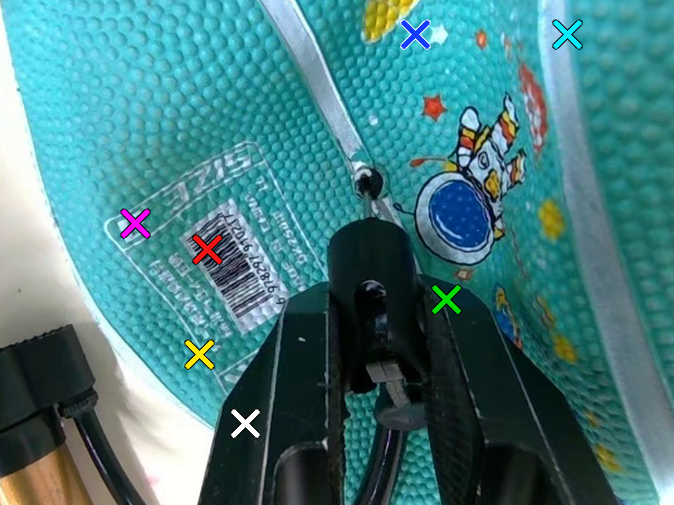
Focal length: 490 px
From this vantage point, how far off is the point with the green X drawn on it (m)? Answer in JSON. {"estimate_m": 0.083}
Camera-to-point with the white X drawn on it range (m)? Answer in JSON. {"estimate_m": 0.062}
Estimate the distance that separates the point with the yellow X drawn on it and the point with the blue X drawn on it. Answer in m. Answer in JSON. {"estimate_m": 0.085}
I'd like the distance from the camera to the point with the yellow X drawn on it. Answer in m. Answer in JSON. {"estimate_m": 0.111}
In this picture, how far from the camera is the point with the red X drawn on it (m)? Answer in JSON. {"estimate_m": 0.107}
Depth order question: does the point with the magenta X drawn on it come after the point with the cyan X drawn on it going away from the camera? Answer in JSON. {"estimate": true}
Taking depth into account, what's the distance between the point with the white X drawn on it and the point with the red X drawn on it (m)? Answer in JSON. {"estimate_m": 0.053}
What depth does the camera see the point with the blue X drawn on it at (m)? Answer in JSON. {"estimate_m": 0.106}
